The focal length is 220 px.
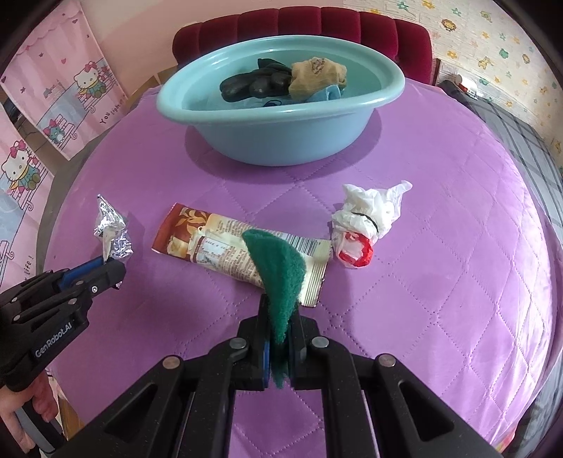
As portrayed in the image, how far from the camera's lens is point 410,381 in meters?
0.052

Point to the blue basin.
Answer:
(282,105)

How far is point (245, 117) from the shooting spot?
0.118m

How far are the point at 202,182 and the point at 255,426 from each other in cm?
24.3

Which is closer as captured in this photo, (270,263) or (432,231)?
(270,263)

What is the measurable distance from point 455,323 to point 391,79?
0.229 m

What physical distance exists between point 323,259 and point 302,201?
0.207ft

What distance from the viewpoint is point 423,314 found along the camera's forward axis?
0.455 ft

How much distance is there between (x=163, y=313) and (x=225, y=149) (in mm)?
165

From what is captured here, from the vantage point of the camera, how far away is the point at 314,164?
0.215 meters

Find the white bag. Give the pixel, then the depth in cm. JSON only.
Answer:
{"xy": [366, 218], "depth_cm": 14.3}

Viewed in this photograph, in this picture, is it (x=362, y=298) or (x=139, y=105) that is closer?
(x=362, y=298)

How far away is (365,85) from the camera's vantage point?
202mm

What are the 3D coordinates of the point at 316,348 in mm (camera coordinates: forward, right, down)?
(75, 15, 40)

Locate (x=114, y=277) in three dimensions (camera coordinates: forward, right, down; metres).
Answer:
(0.137, -0.131, 0.027)

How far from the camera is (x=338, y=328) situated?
0.149 m

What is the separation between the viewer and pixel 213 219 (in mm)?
188

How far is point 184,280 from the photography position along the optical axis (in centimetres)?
18.0

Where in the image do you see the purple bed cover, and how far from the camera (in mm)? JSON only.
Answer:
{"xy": [440, 246], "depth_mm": 157}

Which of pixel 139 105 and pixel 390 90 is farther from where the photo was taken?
pixel 139 105
